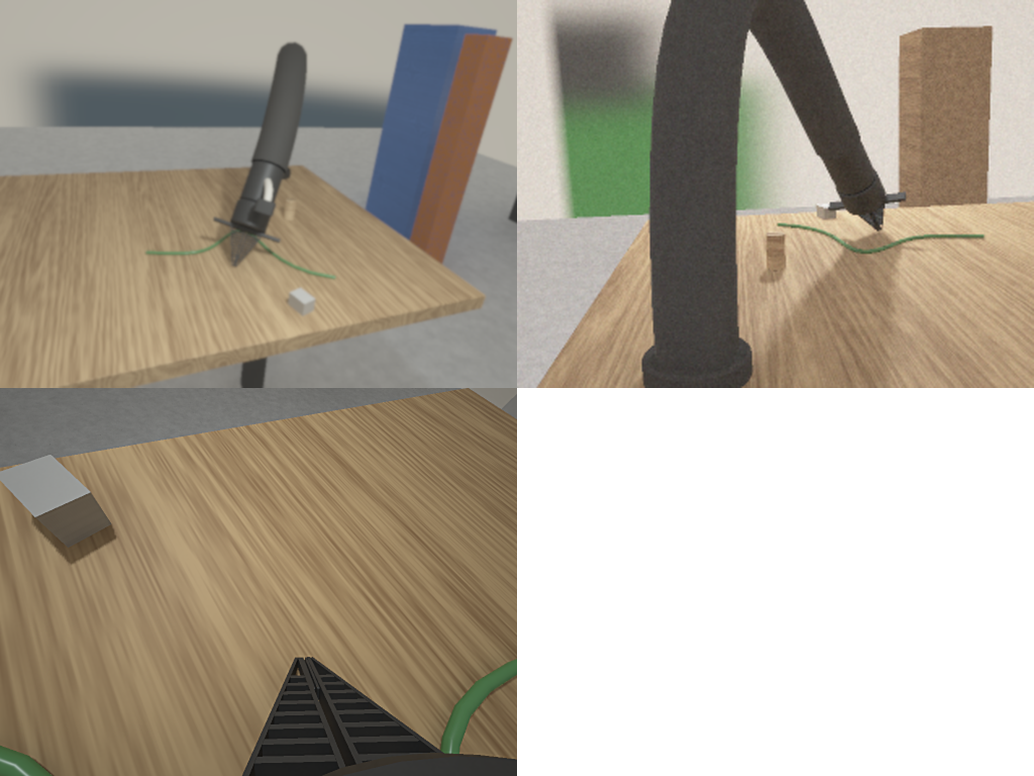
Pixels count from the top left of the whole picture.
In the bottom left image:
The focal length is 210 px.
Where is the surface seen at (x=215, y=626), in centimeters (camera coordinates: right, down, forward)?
(-2.1, 2.2, 10.3)

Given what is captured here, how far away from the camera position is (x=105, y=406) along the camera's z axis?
1478 millimetres

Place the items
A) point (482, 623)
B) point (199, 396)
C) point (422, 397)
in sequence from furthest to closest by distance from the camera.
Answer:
1. point (199, 396)
2. point (422, 397)
3. point (482, 623)

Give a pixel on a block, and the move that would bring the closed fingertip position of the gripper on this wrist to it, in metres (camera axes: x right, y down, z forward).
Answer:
[56, 499], offset (-0.112, -0.074, -0.006)

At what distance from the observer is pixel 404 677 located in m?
0.108

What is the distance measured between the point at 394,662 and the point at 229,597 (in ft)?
0.304

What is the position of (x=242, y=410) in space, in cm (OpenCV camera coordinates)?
(-12.9, -141.6, 174.6)

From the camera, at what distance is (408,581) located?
0.448 feet

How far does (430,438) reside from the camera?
23.1 centimetres

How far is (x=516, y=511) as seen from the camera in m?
0.196

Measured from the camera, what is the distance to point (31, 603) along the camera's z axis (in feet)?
0.309

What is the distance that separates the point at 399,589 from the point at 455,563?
0.059 meters

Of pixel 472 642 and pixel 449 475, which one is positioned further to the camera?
pixel 449 475

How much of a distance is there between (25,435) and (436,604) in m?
2.036

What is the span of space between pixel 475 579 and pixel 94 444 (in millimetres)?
1843

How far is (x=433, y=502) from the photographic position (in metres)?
0.179

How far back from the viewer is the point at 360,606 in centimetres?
12.2

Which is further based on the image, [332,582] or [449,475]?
[449,475]
